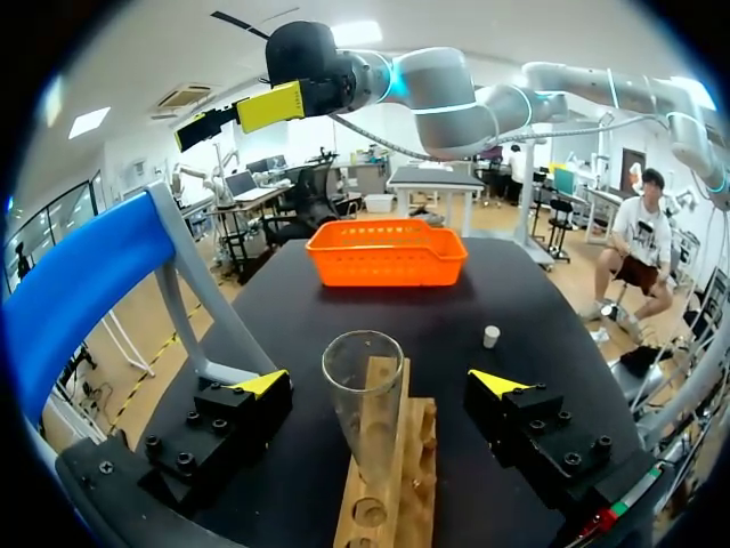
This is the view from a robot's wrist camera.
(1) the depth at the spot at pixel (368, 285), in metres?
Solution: 0.466 metres.
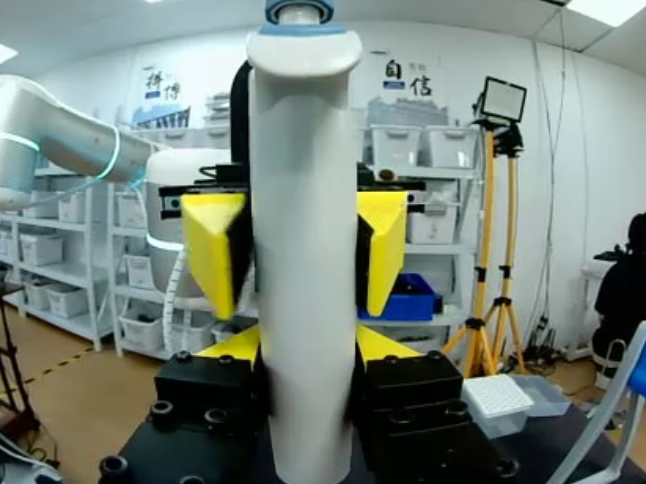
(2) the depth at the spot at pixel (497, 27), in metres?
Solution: 1.984 metres.
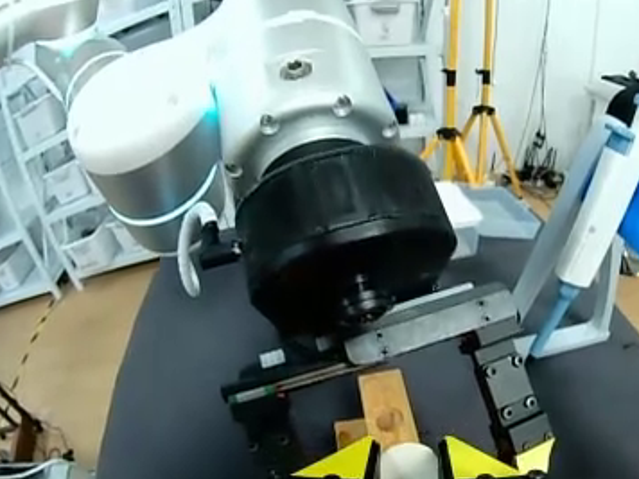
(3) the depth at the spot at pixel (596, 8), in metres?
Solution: 1.727 metres.
